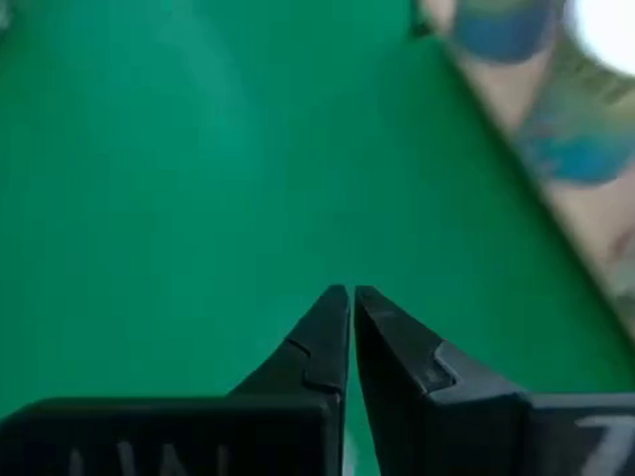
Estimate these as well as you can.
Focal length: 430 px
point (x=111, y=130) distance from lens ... 0.366 metres
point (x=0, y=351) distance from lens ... 0.313 metres
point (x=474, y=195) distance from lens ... 0.293 metres
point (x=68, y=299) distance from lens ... 0.318 metres
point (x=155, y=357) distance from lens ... 0.292 metres
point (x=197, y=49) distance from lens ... 0.379 metres
